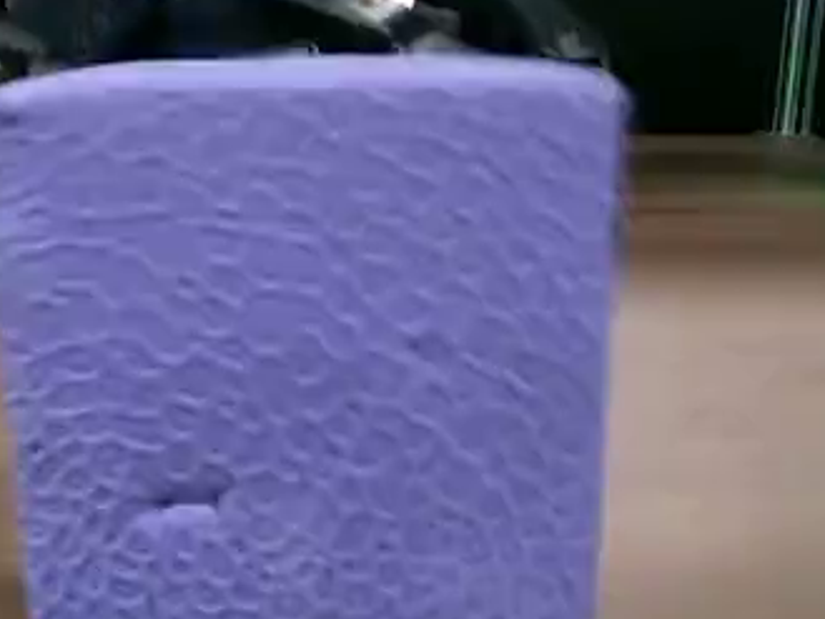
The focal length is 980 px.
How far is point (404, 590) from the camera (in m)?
0.10
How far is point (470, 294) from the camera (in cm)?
9.1
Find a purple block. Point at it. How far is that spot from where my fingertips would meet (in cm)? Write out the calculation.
Where the fingertips would meet: pixel (331, 617), depth ≈ 15.6 cm
Purple block: pixel (304, 289), depth ≈ 9.0 cm
Ahead = object depth − fingertip depth = 9.0 − 15.6 = -6.6 cm
Right of the fingertips ≈ 0.1 cm
Down from the fingertips ≈ -5.2 cm
Straight-line distance = √(ahead² + right² + down²) = √((-6.6)² + 0.1² + (-5.2)²) = 8.4 cm
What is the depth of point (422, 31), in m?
0.18
